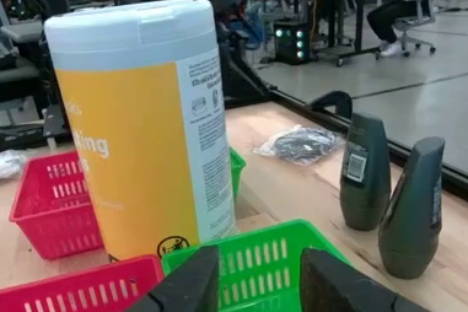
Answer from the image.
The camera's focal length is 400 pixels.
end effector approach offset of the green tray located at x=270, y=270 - 17 centimeters
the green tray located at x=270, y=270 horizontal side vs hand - right
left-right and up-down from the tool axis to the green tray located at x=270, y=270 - right 3 centimeters, down 11 centimeters
